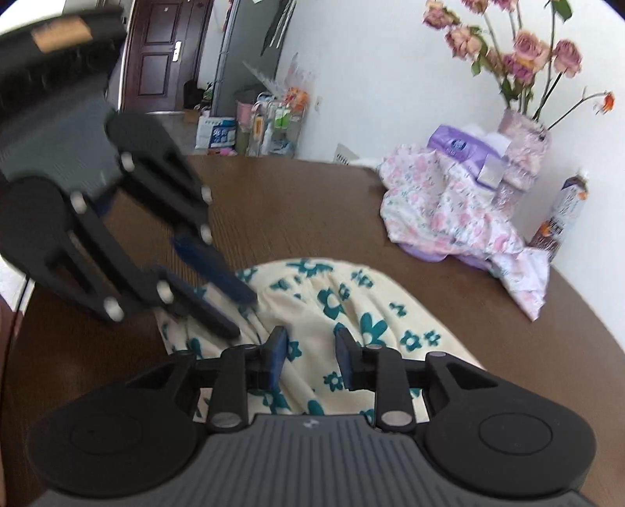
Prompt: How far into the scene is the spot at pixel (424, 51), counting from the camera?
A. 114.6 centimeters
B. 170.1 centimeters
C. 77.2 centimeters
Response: C

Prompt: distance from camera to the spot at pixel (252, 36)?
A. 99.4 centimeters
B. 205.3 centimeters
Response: B

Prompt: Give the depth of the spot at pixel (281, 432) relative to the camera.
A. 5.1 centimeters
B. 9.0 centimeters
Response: A

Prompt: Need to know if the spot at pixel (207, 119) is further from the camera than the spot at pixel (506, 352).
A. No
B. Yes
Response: B

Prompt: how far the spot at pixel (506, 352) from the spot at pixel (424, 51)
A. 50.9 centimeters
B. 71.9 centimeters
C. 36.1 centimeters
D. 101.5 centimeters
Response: D

